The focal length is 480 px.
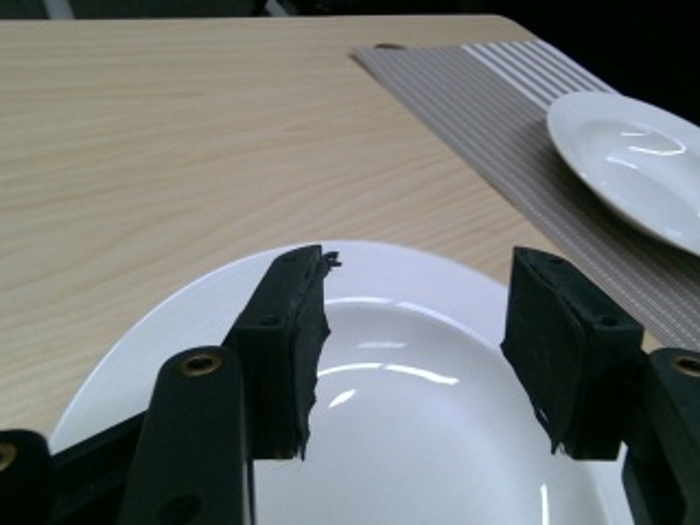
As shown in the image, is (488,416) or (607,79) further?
(607,79)

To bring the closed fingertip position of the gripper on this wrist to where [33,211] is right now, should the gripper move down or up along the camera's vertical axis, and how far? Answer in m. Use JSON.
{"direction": "up", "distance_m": 0.034}

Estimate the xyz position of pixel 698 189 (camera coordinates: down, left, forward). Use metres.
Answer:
(-0.064, -0.305, 0.395)

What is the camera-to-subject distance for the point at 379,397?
0.203 m

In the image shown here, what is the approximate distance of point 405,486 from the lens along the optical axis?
0.608ft

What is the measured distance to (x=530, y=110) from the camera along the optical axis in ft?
1.469

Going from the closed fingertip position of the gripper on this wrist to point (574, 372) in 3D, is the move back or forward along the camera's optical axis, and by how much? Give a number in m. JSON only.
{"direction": "back", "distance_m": 0.043}

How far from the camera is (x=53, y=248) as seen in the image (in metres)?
0.237

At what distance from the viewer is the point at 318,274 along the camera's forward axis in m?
0.090

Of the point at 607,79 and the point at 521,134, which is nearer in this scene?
the point at 521,134

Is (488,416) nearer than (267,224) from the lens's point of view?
Yes

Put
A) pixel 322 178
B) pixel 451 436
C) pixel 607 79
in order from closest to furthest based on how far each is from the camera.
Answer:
pixel 451 436 < pixel 322 178 < pixel 607 79

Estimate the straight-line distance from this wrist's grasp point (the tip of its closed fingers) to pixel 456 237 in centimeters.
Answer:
20.1

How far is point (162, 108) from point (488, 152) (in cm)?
24.5

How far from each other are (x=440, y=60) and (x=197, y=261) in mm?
355

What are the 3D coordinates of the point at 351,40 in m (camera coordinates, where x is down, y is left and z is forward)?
(-0.218, -0.002, 0.466)

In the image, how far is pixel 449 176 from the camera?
34.9 centimetres

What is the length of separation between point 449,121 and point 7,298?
329mm

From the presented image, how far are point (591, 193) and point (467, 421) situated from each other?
0.844 ft

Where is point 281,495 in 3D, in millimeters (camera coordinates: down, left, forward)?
(85, 25, 174)

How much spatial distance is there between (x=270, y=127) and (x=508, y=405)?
0.246 meters

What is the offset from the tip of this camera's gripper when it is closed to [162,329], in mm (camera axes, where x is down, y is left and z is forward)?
(16, 81, 56)

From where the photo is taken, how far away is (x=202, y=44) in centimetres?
39.6

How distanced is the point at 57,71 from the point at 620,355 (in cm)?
38.2

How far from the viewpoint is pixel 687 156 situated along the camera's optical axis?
1.329 feet

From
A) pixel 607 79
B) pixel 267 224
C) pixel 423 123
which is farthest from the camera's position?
pixel 607 79

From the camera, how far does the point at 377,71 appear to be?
43.2 centimetres
